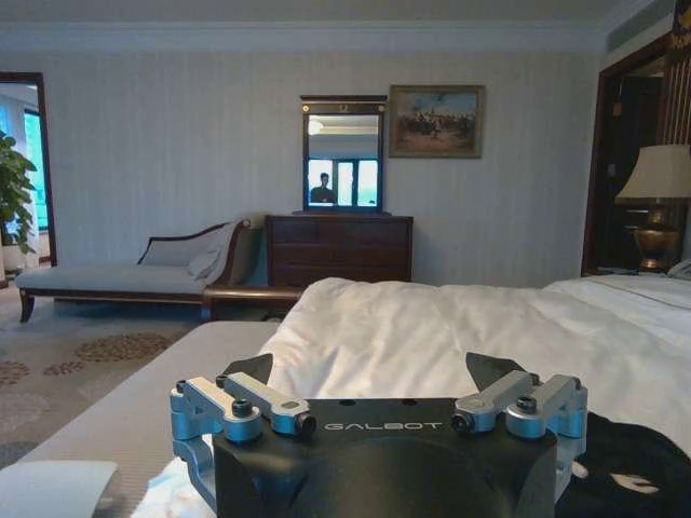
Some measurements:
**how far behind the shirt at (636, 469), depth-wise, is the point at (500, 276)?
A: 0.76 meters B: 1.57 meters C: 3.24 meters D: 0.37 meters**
C

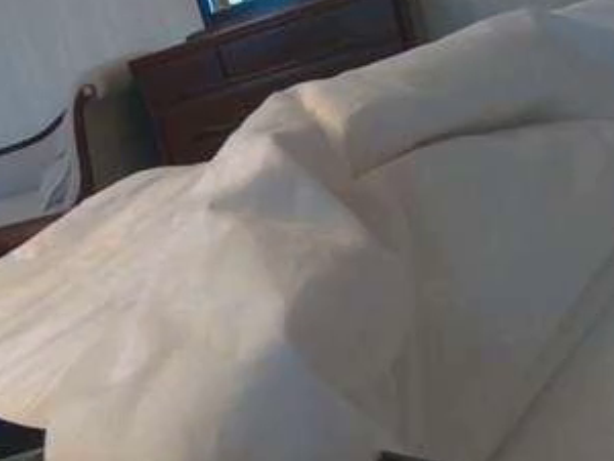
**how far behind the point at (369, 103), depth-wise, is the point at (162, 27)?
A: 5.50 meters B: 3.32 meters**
B

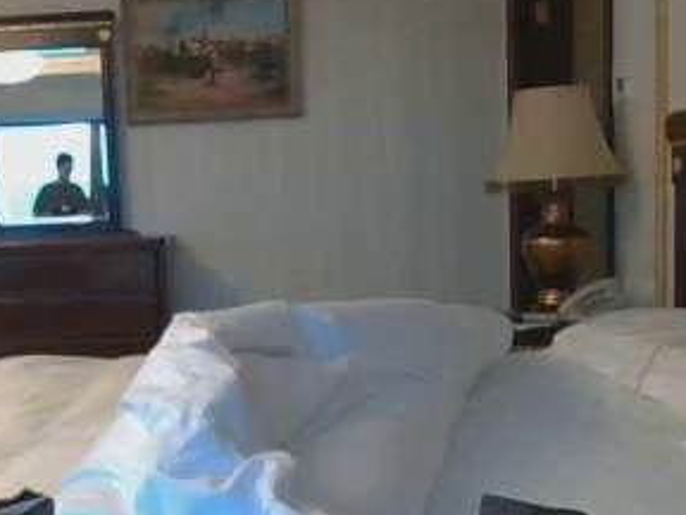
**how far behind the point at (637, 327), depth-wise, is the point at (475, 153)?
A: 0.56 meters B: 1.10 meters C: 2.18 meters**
C

